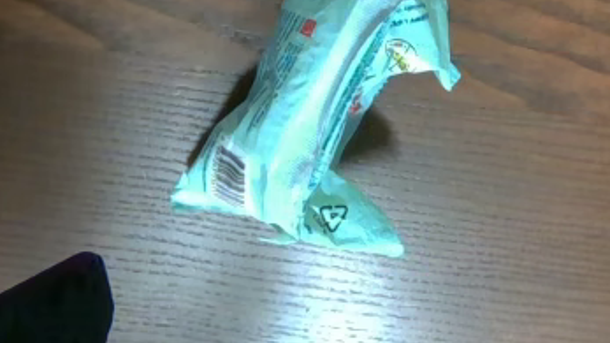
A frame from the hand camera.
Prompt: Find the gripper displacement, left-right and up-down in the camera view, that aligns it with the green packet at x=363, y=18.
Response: Left 4 millimeters, then up 16 millimeters.

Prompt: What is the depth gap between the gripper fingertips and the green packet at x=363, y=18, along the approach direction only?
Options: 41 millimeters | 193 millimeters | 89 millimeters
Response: 89 millimeters

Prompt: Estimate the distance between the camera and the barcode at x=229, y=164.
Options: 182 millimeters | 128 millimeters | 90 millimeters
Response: 182 millimeters

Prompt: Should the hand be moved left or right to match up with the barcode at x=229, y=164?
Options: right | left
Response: left

